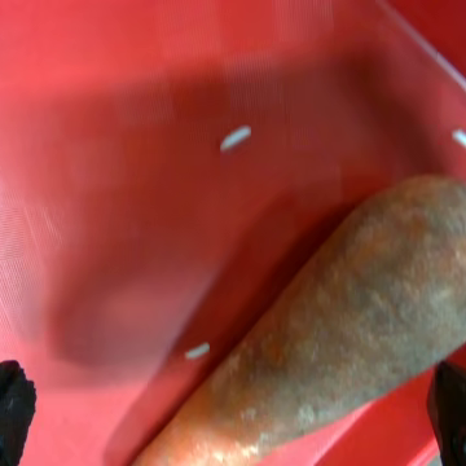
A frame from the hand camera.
**am i left of the red tray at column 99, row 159
(yes/no)**
No.

**Still short of the red tray after the jaws advance 1 cm straight ahead? (yes/no)**
Yes.

**In the gripper's camera frame: up or down to point at the red tray?**
up

